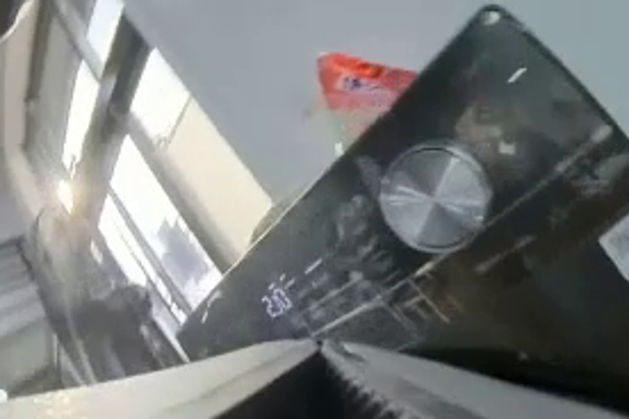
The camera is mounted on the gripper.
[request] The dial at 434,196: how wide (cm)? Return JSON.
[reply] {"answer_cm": 6.6}
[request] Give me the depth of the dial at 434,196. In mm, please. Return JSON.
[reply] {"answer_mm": 199}
